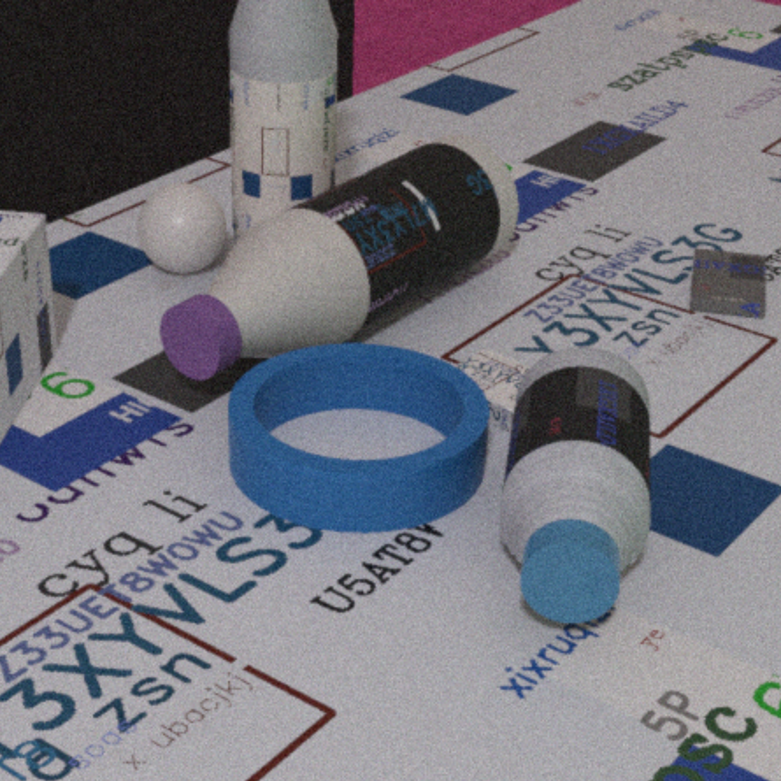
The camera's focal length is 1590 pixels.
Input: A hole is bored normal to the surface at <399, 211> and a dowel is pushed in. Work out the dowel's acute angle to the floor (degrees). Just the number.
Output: 52
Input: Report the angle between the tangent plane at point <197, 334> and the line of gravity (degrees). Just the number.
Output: 0
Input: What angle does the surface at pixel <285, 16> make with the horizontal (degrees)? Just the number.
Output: 71
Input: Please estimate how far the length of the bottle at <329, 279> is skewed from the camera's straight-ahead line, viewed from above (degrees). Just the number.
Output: 35
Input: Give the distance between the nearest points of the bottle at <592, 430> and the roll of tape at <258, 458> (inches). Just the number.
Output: 0.3
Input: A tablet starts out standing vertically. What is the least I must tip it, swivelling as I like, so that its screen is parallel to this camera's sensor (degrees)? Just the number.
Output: 29
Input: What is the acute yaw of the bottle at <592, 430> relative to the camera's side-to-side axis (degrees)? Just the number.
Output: 82
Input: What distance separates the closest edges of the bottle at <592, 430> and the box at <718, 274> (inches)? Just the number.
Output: 5.4
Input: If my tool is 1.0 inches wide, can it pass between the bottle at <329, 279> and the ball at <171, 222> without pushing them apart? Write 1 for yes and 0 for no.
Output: 1
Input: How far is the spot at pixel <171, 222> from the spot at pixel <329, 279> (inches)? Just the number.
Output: 4.3
